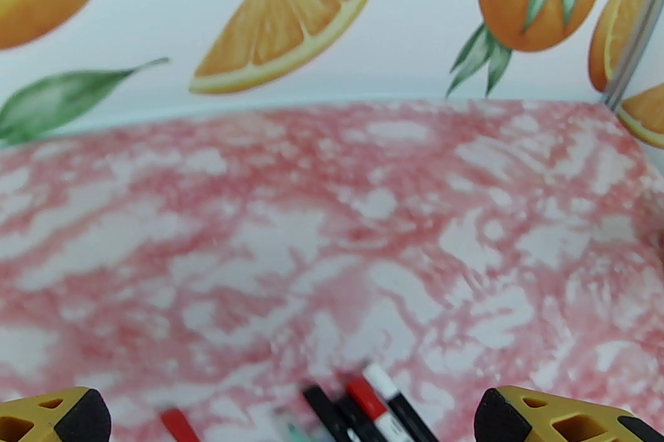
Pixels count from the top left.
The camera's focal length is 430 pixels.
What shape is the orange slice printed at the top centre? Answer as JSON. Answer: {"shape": "wedge"}
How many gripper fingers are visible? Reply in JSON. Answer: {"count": 2}
Along the direction of approach, how far does the black cap at pixel [321, 407] lie ahead of the tips? Answer: roughly 13.2 centimeters
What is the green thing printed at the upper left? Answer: It is a picture of a leaf.
by how far is the red cap at pixel [180, 430] above or below the gripper axis in the wrist cam image Answer: down: 18.7 centimeters
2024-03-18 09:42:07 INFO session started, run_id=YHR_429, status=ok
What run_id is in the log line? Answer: YHR_429
